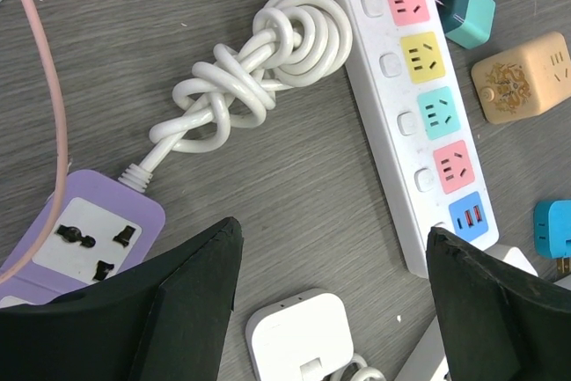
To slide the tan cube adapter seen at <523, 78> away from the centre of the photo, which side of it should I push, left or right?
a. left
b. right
a. left
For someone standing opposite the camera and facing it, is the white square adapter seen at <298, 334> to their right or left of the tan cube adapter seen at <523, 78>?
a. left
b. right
b. right
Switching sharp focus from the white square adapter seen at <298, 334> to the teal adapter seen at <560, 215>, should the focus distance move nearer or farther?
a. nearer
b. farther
b. farther
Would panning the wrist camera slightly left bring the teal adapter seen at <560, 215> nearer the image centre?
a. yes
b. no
b. no
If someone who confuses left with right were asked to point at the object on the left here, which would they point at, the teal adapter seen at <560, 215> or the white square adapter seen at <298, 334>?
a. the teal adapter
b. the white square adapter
a. the teal adapter
